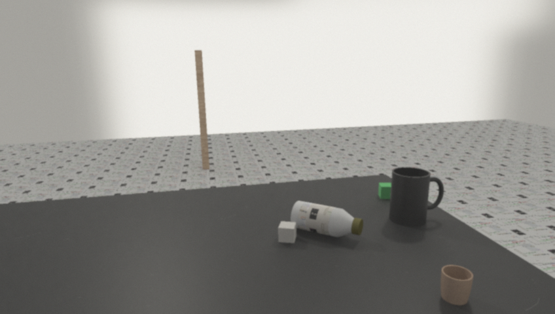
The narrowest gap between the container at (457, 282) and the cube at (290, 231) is 251 millimetres.
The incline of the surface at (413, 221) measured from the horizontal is 90°.
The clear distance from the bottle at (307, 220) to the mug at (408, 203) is 98 millimetres.
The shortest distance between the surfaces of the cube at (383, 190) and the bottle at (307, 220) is 203 millimetres.
